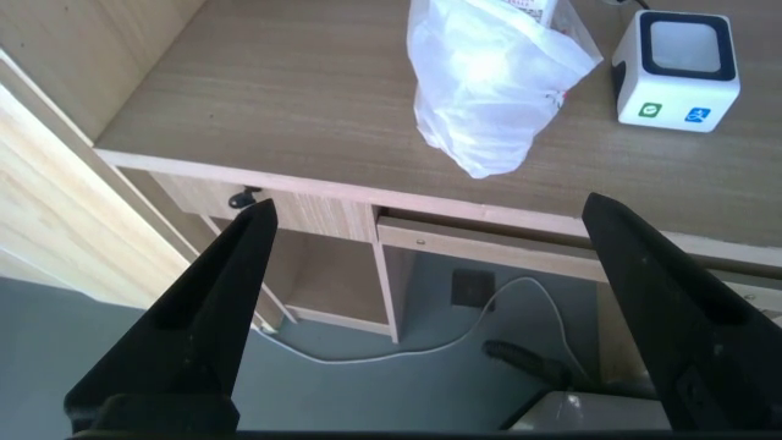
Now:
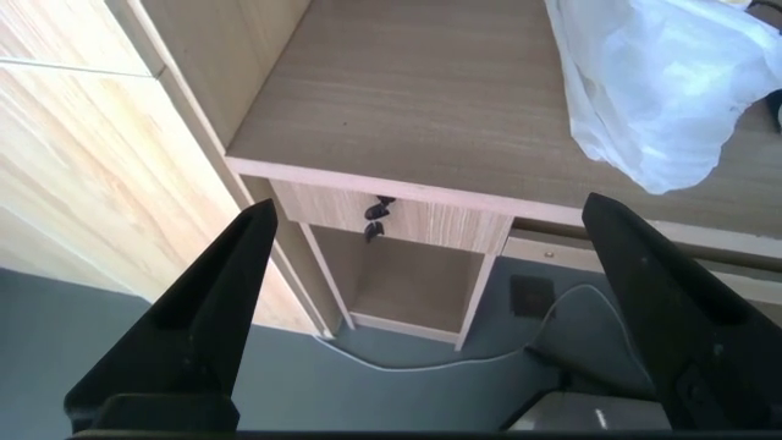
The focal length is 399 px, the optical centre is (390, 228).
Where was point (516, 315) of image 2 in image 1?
[456, 308]
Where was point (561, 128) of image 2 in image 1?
[413, 118]
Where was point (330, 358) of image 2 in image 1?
[271, 351]
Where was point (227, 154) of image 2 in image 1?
[95, 146]
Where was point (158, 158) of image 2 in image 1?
[28, 150]
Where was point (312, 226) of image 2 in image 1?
[211, 218]
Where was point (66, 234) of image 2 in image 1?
out of view
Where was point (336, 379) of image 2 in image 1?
[276, 371]
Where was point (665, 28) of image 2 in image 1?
[449, 19]
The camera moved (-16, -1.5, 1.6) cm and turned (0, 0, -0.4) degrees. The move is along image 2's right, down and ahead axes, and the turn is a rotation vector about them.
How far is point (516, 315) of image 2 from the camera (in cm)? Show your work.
In image 1: (456, 308)
Lens distortion: small
With the camera's turn undone = (456, 308) rotated by (0, 0, 0.4) degrees = (455, 308)
Disparity in x = 455 − 516 = -61 px
Pixels from centre = 455 − 390 = 65 px
Depth = (focal length × move right − pixels from centre × move ahead) ÷ disparity = (399 × (-16) − 65 × 1.6) ÷ (-61) = (-6384 − 104) ÷ (-61) = -6488 ÷ (-61) = 106.4 cm
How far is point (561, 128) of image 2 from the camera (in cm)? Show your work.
In image 1: (413, 118)
Lens distortion: small
With the camera's turn undone = (413, 118) rotated by (0, 0, 0.4) degrees = (414, 118)
Disparity in x = 414 − 561 = -147 px
Pixels from centre = 414 − 390 = 24 px
Depth = (focal length × move right − pixels from centre × move ahead) ÷ disparity = (399 × (-16) − 24 × 1.6) ÷ (-147) = (-6384 − 38.4) ÷ (-147) = -6422.4 ÷ (-147) = 43.7 cm
